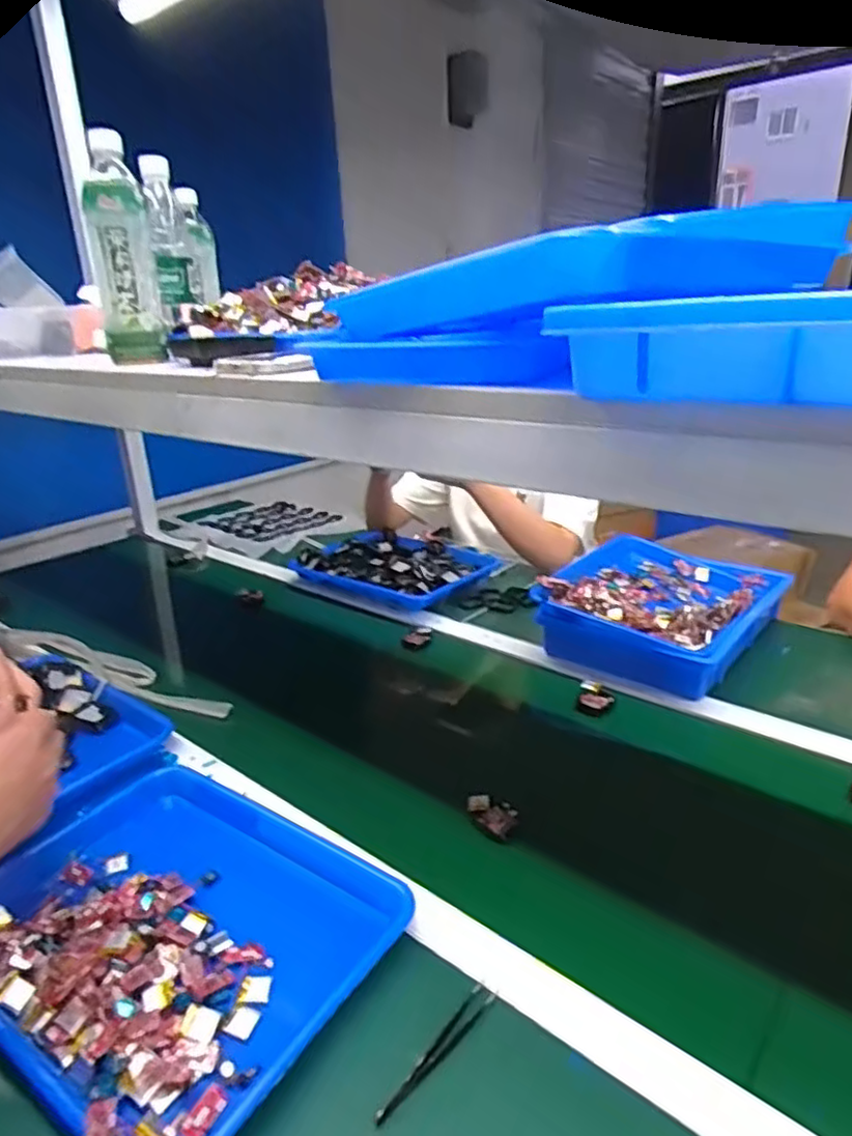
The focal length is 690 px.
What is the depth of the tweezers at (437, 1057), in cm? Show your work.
Opposite edges: (490, 990), (377, 1128)
Real size across the view ≈ 12.0 cm
Apparent size = √((490 − 377)² + (1128 − 990)²) = 178 px
Depth = focal length × real size ÷ apparent size = 690 × 12.0 ÷ 178 = 46.5 cm
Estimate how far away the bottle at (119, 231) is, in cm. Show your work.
Opposite edges: (98, 128), (139, 364)
Real size across the view ≈ 25.1 cm
Apparent size = √((139 − 98)² + (364 − 128)²) = 240 px
Depth = focal length × real size ÷ apparent size = 690 × 25.1 ÷ 240 = 72.2 cm
